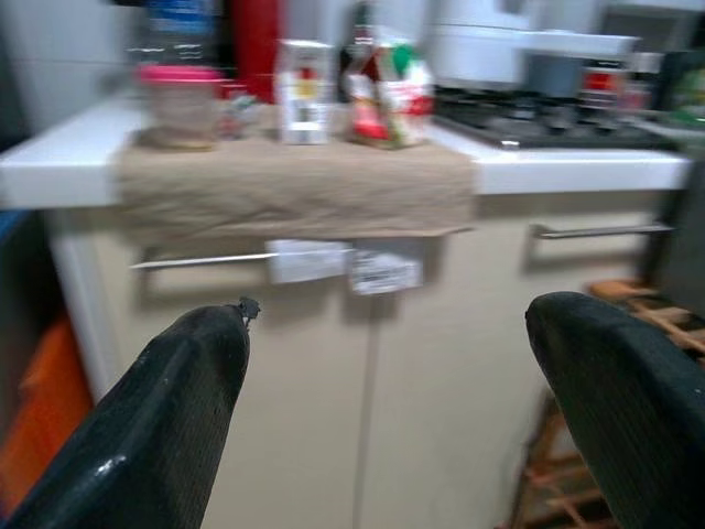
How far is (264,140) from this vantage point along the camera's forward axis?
44.8 cm

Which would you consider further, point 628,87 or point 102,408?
point 628,87

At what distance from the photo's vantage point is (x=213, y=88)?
0.398 metres

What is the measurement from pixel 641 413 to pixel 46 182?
420mm

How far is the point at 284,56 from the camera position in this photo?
16.43 inches

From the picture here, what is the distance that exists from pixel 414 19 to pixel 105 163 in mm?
729

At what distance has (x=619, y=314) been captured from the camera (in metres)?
0.079

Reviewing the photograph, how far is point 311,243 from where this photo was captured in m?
0.426

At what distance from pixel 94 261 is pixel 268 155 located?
18.7cm

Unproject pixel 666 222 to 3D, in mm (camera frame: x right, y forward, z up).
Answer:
(387, 554, 53)

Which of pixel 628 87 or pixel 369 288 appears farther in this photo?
pixel 628 87

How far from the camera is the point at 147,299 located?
43.4cm

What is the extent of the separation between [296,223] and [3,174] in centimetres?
23.2

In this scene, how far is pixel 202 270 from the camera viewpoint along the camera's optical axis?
43.4 cm

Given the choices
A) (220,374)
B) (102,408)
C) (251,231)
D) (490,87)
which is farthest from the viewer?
(490,87)

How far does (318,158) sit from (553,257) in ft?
1.047

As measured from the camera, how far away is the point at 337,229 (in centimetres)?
42.5

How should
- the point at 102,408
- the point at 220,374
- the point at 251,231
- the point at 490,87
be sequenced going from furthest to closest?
1. the point at 490,87
2. the point at 251,231
3. the point at 220,374
4. the point at 102,408

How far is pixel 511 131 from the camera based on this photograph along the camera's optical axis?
0.559m

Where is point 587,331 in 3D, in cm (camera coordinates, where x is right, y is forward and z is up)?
(4.1, 7.9, -1.2)

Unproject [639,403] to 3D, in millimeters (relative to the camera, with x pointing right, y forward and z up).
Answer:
(41, 65, -20)

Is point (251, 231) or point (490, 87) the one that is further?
point (490, 87)
